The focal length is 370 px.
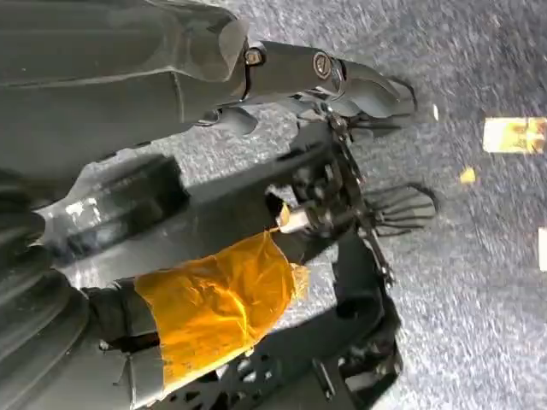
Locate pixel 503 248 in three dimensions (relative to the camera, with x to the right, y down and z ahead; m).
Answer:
(0.413, 0.079, 0.622)

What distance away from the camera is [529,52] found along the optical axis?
18.88 inches

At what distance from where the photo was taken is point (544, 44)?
1.534ft

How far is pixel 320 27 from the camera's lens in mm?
604

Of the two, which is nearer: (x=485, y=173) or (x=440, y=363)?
(x=485, y=173)

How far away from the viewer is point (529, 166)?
0.543 m

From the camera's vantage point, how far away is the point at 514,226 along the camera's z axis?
23.45 inches

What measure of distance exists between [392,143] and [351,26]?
203 mm

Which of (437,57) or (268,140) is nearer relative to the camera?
(437,57)

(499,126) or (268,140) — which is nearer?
(499,126)

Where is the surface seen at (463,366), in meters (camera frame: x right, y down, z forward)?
(0.431, 0.368, 0.788)

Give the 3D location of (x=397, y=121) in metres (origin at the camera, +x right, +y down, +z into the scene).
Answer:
(0.212, -0.142, 0.613)

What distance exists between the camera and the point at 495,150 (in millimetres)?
557

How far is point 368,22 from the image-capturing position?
0.565 meters

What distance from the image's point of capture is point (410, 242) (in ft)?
2.318

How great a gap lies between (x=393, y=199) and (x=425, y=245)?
0.374 feet

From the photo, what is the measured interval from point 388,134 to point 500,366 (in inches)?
22.06

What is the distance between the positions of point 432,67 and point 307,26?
0.216m

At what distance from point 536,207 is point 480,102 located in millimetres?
200

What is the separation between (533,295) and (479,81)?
0.409 m

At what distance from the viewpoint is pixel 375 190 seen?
69.3 cm
